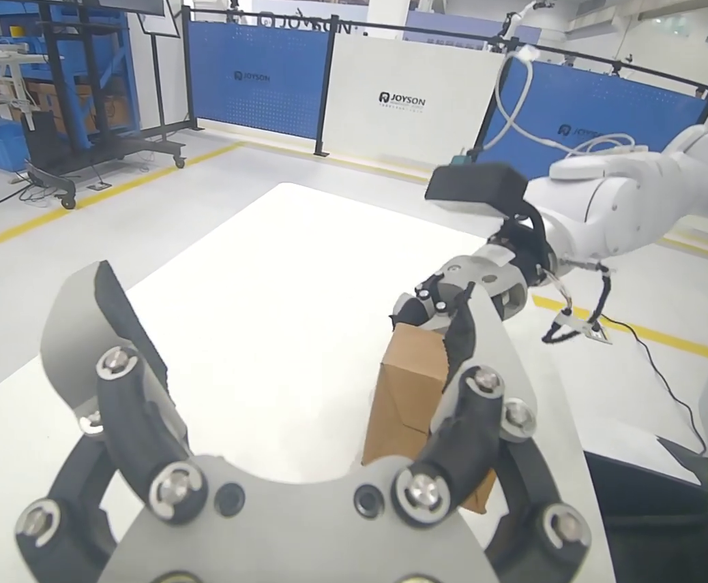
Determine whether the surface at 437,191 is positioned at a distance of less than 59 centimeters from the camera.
Yes.
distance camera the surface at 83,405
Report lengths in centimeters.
7.6 centimeters.
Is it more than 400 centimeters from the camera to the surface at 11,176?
No.
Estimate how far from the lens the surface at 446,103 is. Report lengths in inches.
110.5 inches.
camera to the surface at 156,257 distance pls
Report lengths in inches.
56.9 inches.
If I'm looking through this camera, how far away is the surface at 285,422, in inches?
12.9 inches.
